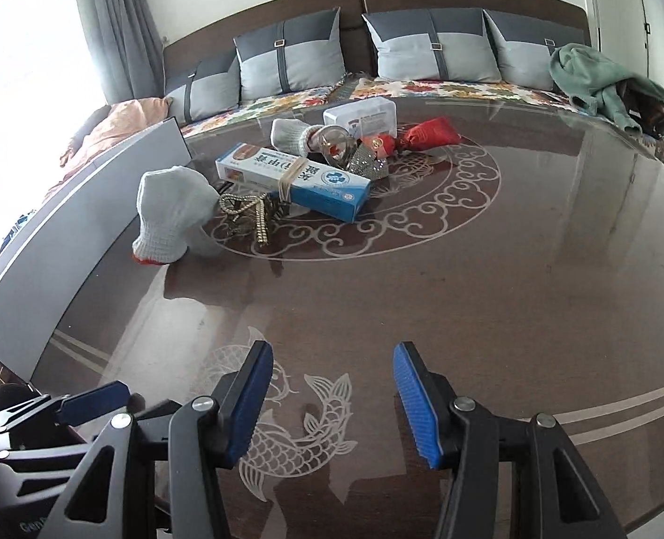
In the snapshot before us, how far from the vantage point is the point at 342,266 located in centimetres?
20.5

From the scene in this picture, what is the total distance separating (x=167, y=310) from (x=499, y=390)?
23.9 cm

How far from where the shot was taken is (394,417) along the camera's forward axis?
0.125 m

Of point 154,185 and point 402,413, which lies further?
point 154,185

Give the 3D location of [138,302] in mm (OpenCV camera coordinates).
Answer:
(-179, 30, 224)

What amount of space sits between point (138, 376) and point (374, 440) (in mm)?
168

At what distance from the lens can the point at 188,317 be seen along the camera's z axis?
199mm

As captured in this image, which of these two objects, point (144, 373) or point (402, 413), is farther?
point (144, 373)

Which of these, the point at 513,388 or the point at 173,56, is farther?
the point at 173,56

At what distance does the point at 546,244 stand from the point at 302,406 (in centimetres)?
20.8

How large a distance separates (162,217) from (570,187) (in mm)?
407

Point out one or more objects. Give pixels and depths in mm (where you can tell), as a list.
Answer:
- grey container wall (73, 229)
- orange cuff (150, 261): 229 mm
- blue-and-white box (293, 178): 233 mm
- white box (361, 117): 310 mm
- green cloth (608, 79)
- red pouch (429, 135): 290 mm

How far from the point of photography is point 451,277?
0.585 feet

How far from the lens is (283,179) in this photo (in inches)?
9.06

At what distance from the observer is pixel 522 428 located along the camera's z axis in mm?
63

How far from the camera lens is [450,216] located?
0.728 ft

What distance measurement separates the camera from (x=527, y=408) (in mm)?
109

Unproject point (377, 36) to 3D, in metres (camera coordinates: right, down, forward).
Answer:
(0.209, -1.066, 0.989)
